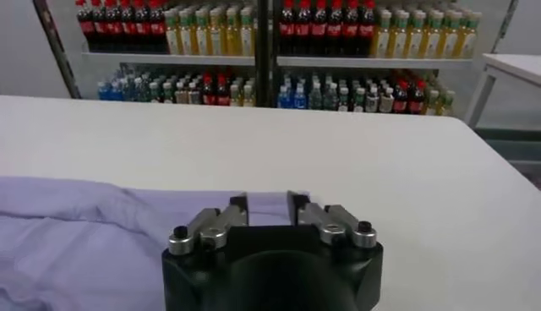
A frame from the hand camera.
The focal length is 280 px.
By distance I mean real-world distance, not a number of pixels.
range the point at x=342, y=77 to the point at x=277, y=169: 1.2 meters.
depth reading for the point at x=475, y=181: 0.4 meters.
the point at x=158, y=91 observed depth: 1.5 meters.
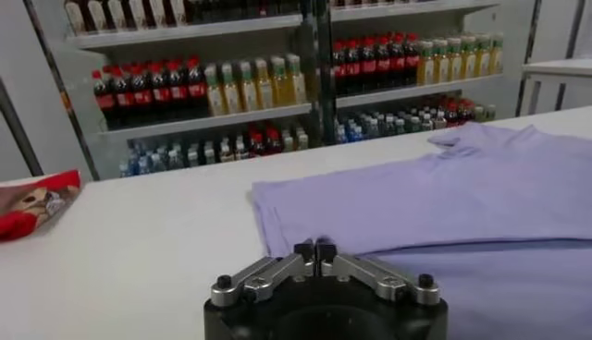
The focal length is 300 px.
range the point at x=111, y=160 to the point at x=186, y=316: 1.2 meters.
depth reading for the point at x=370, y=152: 0.6 meters.
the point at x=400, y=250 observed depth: 0.3 meters.
